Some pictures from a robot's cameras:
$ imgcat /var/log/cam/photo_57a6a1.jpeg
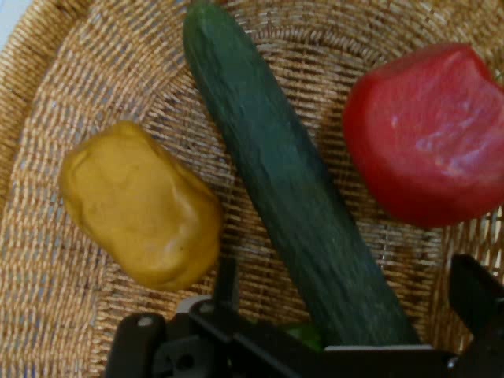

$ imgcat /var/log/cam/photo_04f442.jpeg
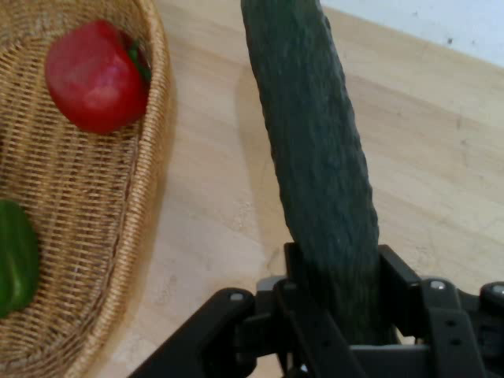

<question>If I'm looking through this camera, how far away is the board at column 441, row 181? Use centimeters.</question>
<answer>33.4 centimeters</answer>
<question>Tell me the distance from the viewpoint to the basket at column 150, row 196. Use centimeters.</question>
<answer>30.6 centimeters</answer>
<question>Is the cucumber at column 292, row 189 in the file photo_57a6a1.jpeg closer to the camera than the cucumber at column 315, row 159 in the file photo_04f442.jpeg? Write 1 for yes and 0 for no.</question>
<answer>0</answer>
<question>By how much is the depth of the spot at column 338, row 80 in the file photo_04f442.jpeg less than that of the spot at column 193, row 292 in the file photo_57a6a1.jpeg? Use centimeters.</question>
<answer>9.4 centimeters</answer>
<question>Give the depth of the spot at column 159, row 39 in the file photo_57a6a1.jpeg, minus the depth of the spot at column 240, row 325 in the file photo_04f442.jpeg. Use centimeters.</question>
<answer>13.6 centimeters</answer>
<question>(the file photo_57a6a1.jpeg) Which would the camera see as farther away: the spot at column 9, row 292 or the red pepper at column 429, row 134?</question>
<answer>The spot at column 9, row 292</answer>
